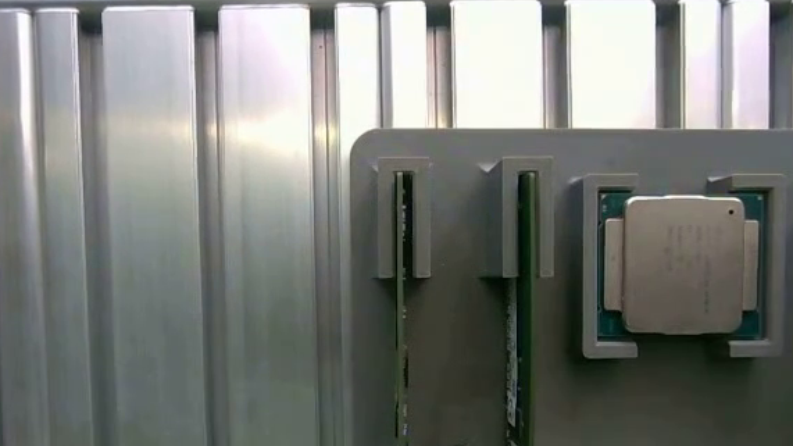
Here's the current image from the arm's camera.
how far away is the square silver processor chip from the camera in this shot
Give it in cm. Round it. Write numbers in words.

seventeen centimetres

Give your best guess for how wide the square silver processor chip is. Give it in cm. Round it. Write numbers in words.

four centimetres

